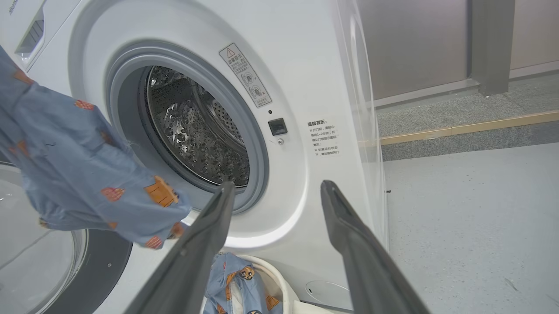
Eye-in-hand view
Prompt: Check which of the triangle at <231, 53> and the spot at <468, 75> is farther from the camera. Answer in a sentence.
Response: The spot at <468, 75> is more distant.

Prompt: Check which of the spot at <398, 100> and the spot at <60, 52> is farther from the camera. Answer in a sentence.
Response: The spot at <398, 100> is more distant.

Prompt: Check which of the spot at <515, 163> and the spot at <238, 245> is farther from the camera. Answer in a sentence.
Response: The spot at <515, 163> is more distant.

Prompt: Check which of the spot at <481, 49> and the spot at <257, 60> is farther from the camera. Answer in a sentence.
Response: The spot at <481, 49> is more distant.

Prompt: What is the direct line distance between the triangle at <231, 53> and the spot at <468, 75>? Answer in a sentence.
Response: The distance is about 116.2 cm.

